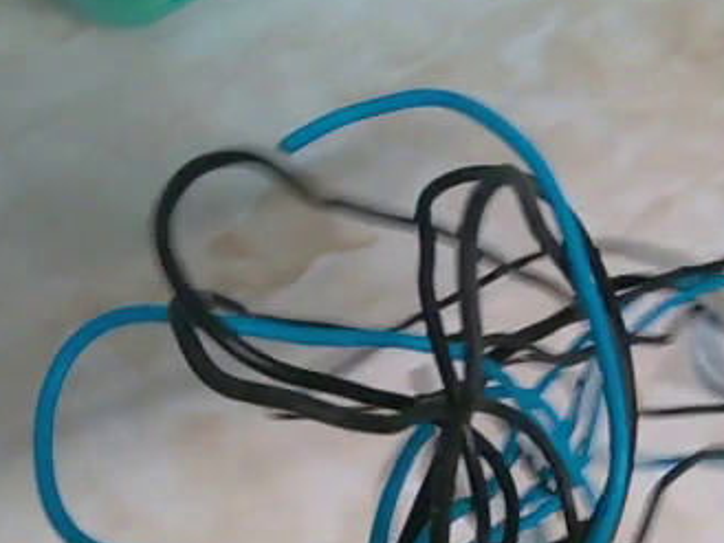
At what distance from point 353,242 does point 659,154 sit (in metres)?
0.106

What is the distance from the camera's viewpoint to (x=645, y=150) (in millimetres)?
271

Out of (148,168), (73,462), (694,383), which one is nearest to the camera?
(73,462)

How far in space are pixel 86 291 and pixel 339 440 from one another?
0.074 metres

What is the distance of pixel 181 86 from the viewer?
0.238 metres

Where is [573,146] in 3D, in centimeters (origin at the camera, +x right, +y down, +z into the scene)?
(6.5, -3.8, 26.5)

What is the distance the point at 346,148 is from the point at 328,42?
32mm

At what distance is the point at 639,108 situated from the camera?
0.899ft

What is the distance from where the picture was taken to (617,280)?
0.840 ft

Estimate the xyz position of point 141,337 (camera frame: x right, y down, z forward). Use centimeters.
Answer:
(-5.5, 1.7, 22.0)

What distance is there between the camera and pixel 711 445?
0.253m

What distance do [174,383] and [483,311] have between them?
8.7 cm

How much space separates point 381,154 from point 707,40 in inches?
4.90

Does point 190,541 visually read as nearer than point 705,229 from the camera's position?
Yes

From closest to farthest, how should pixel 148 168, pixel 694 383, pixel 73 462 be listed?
pixel 73 462 < pixel 148 168 < pixel 694 383

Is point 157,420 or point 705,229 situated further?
point 705,229

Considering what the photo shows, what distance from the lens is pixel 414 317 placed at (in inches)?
9.37

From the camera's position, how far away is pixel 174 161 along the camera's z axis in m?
0.233

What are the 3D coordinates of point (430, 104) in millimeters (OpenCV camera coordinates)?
(20, -48, 255)

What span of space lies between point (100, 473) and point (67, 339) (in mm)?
34

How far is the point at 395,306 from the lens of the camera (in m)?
0.238

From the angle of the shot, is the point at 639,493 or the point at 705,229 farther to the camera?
the point at 705,229

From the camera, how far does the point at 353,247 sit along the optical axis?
240 mm
